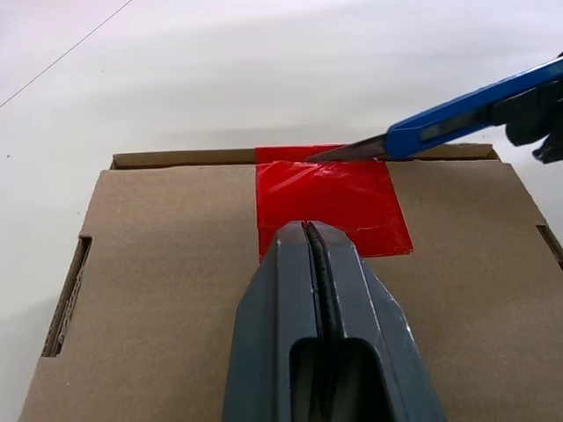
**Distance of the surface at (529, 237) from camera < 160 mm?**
yes

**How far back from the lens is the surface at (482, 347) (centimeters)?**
9.0

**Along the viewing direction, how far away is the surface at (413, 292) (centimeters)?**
10.1

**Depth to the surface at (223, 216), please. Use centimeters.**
11.1

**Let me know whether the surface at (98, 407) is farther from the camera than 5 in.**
no

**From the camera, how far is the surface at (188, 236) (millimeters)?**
107

